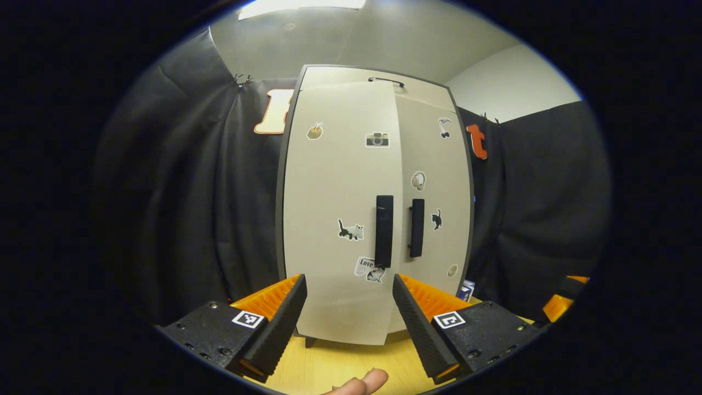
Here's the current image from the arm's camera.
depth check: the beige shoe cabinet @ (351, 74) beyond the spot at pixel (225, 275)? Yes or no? no
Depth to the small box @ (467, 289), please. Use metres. 0.385 metres
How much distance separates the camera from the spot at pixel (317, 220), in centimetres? 33.2 centimetres
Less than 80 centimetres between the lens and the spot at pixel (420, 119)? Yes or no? yes
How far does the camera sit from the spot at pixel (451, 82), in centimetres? 133.3 centimetres
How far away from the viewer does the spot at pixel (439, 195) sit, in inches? 15.4 inches
